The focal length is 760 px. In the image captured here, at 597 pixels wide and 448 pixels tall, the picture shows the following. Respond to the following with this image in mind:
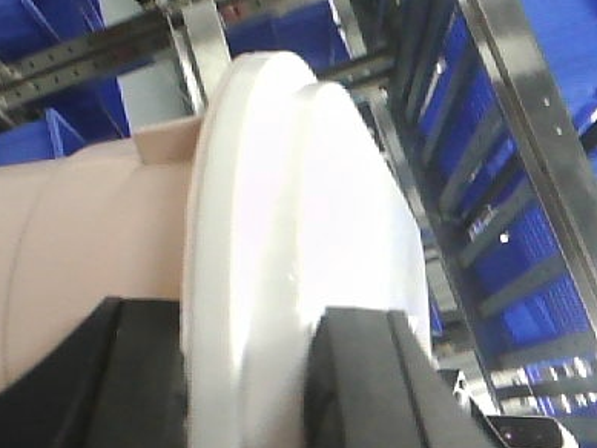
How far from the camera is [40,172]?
0.510 ft

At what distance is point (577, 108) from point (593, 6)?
0.645ft

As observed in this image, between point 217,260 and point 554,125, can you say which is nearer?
point 217,260

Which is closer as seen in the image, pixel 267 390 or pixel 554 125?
pixel 267 390

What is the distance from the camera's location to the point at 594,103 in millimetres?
1585

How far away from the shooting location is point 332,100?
142 mm

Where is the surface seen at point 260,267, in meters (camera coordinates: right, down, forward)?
(-0.006, 0.006, 0.109)

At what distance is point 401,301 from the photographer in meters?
0.172

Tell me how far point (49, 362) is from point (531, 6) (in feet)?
5.110

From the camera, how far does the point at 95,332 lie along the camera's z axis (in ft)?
0.324

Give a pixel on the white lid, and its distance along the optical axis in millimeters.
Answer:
[287, 247], 114 millimeters

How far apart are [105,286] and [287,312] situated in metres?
0.038

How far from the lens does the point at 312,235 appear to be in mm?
120

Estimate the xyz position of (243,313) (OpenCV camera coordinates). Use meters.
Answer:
(-0.008, 0.012, 0.105)

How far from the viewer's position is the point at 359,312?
11.3 centimetres

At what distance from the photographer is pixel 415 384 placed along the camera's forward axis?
97 millimetres

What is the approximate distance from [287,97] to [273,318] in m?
0.044
